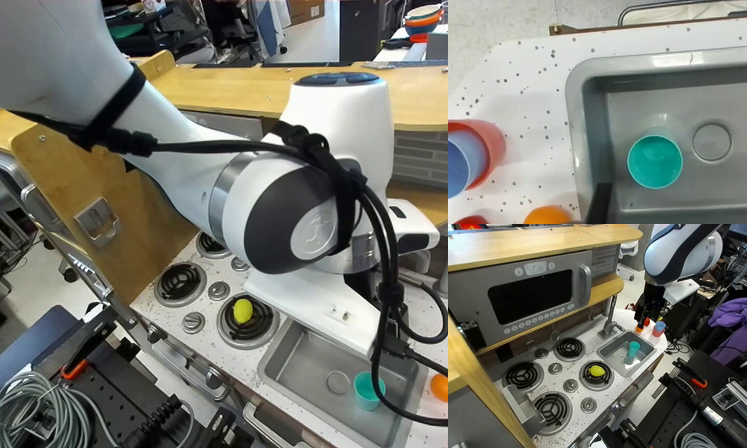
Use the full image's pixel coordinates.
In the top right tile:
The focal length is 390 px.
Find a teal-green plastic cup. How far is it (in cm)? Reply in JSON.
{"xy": [655, 163], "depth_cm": 34.7}
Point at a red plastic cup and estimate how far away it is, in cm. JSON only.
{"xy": [495, 142], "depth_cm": 32.2}
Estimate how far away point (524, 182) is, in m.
0.354
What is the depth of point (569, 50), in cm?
32.4
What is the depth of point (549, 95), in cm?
33.5
